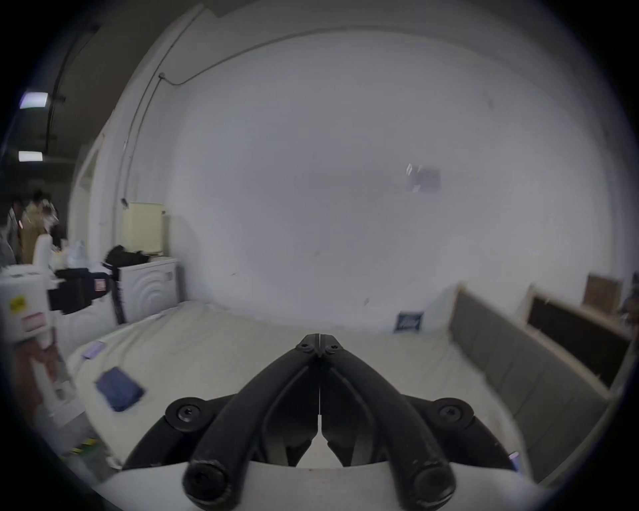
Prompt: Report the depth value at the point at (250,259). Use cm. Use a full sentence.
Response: From the viewpoint of this photo, the point at (250,259) is 129.8 centimetres away.

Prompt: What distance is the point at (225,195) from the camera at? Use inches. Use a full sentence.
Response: The distance from the camera to the point at (225,195) is 50.9 inches.

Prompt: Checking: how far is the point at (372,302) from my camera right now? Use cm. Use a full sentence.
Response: From the viewpoint of this photo, the point at (372,302) is 116.2 centimetres away.

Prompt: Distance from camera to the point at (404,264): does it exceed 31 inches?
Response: Yes.

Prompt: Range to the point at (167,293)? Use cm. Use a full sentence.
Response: The camera sees the point at (167,293) at a depth of 125.1 centimetres.

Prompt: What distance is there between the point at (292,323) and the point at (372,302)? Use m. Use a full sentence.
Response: The distance from the point at (292,323) to the point at (372,302) is 0.568 metres.

